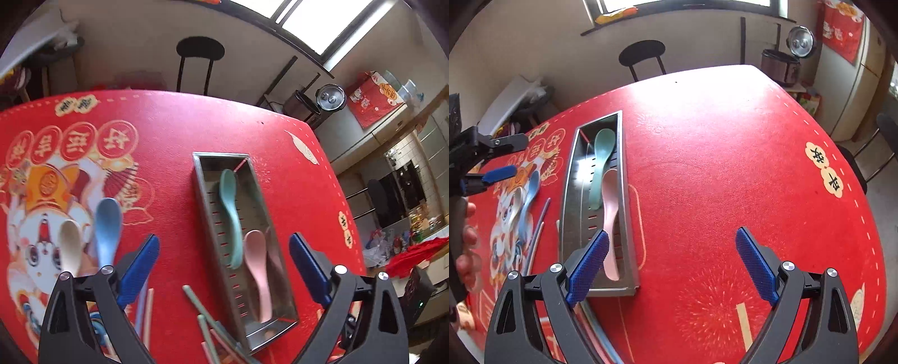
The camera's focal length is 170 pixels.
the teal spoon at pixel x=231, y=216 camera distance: 243 mm.
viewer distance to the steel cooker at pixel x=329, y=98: 1098 mm.
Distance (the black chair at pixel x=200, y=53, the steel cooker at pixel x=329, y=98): 1109 mm.
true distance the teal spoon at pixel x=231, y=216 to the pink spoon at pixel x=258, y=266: 84 mm.
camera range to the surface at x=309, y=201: 364 mm.
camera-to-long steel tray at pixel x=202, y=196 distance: 213 mm.
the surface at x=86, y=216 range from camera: 168 mm.
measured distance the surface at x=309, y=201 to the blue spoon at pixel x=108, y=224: 388 mm.
